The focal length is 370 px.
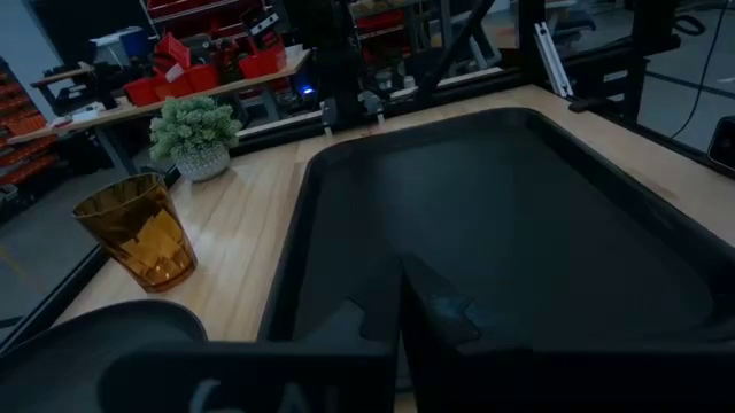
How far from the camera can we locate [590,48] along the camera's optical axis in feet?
2.509

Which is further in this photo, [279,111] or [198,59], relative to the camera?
[279,111]

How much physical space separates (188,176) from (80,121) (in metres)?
2.217

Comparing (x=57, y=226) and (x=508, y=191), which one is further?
(x=57, y=226)

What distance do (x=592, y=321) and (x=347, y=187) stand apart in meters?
0.342

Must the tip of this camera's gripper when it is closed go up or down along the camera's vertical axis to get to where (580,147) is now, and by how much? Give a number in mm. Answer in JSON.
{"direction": "up", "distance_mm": 92}

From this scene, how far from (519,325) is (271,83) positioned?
2.122 m

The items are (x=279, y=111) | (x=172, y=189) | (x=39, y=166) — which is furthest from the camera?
(x=39, y=166)

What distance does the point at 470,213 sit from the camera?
403 mm

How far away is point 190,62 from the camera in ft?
6.798

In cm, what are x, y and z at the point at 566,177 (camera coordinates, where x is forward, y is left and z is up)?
(42.1, -22.3, 3.8)

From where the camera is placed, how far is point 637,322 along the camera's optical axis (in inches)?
9.84

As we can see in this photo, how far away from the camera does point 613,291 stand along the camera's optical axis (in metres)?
0.276

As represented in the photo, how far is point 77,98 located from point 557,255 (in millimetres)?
3285

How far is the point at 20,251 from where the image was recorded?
2790 millimetres

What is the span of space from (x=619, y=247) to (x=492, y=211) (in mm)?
121

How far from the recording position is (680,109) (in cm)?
209.2

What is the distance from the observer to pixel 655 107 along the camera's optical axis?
219.3 centimetres

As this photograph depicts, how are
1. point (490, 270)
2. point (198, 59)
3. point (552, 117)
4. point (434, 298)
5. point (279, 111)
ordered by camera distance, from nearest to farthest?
point (434, 298), point (490, 270), point (552, 117), point (198, 59), point (279, 111)

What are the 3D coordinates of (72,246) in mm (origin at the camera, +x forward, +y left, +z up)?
(2656, 2149, -258)

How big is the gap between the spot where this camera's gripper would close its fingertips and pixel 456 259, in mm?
247

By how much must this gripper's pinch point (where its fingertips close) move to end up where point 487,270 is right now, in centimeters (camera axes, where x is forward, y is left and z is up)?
(21.7, -9.3, -3.3)

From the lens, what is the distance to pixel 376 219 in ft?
1.430

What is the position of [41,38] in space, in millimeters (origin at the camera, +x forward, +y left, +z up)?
(3773, 3363, 1763)

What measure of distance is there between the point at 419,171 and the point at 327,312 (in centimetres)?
26.0

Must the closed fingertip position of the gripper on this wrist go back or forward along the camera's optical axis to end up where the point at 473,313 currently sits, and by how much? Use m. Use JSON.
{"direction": "back", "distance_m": 0.040}

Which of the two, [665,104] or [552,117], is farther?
[665,104]
